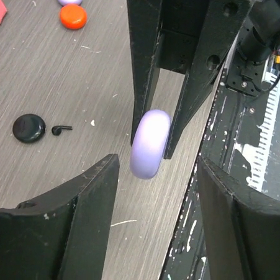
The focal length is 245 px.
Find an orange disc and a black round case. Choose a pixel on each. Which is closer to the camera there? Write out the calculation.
Orange disc: at (74, 17), depth ≈ 45.3 cm
Black round case: at (29, 128), depth ≈ 38.2 cm
Compare the depths: 38.2 < 45.3
Closer: black round case
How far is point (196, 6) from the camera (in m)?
0.150
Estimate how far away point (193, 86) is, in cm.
16.3
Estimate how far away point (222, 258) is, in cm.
8.6
